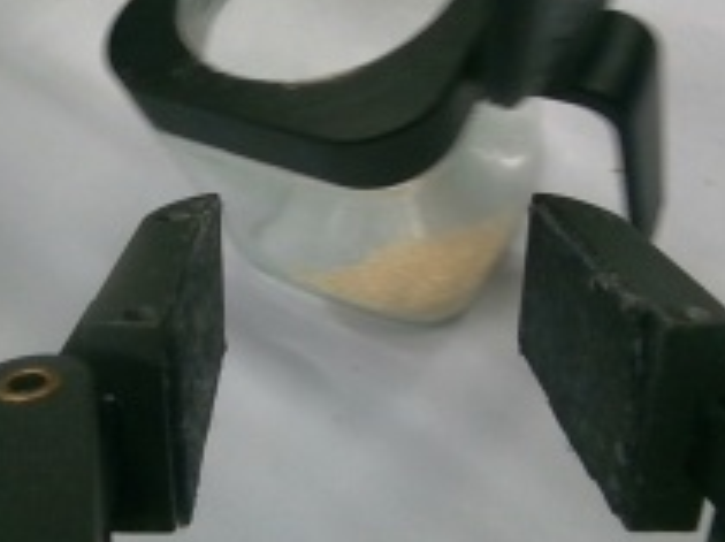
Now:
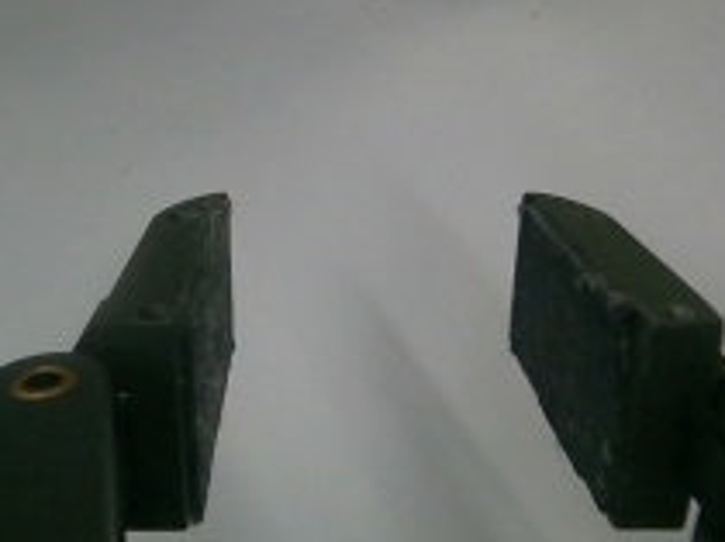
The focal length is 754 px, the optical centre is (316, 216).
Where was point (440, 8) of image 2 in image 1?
[8, 16]
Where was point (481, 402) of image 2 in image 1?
[38, 221]
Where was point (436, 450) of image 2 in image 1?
[14, 255]
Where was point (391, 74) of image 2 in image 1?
out of view
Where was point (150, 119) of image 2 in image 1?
out of view
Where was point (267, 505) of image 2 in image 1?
out of view
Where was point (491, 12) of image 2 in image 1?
[38, 8]
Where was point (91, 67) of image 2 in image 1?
out of view
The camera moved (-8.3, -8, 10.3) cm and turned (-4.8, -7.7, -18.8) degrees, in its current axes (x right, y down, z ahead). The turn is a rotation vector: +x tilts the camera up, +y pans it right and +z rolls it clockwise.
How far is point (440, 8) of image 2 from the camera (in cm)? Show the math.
Same point in image 1: (8, 16)
Lens distortion: small
Corrected for the turn = (8, 16) rotated by (4.8, 7.7, 18.8) degrees = (201, -116)
Parallax in x = 201 - 440 = -239 px
Pixels from centre = 201 - 316 = -115 px
Depth = (focal length * move right - pixels from centre * move ahead) / parallax = (754 * (-8.3) - (-115) * 10.3) / (-239) = (-6258.2 - (-1184.5)) / (-239) = -5073.7 / (-239) = 21.2 cm
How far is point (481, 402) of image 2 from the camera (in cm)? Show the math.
Same point in image 1: (38, 221)
Lens distortion: small
Corrected for the turn = (38, 221) rotated by (4.8, 7.7, 18.8) degrees = (168, 89)
Parallax in x = 168 - 481 = -313 px
Pixels from centre = 168 - 316 = -148 px
Depth = (focal length * move right - pixels from centre * move ahead) / parallax = (754 * (-8.3) - (-148) * 10.3) / (-313) = (-6258.2 - (-1524.4)) / (-313) = -4733.8 / (-313) = 15.1 cm
